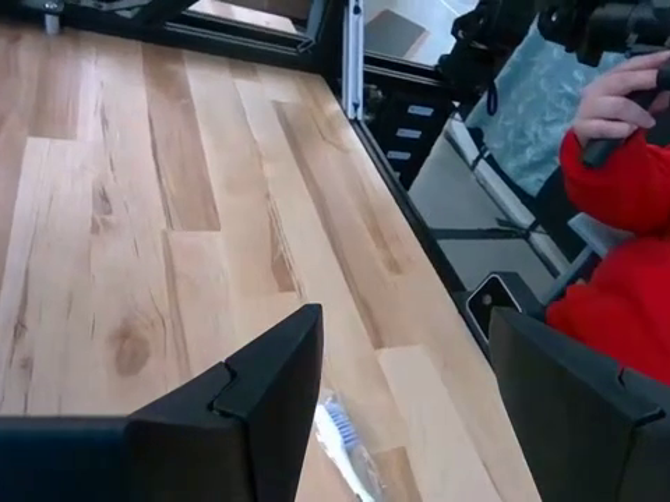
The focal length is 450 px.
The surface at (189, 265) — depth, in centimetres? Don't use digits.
Thirty-three centimetres
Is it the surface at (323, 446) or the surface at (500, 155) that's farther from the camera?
The surface at (500, 155)
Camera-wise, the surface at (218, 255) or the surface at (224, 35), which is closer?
The surface at (218, 255)
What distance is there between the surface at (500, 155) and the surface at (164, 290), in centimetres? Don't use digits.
Two hundred fifty centimetres
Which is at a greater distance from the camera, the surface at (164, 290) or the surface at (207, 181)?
The surface at (207, 181)
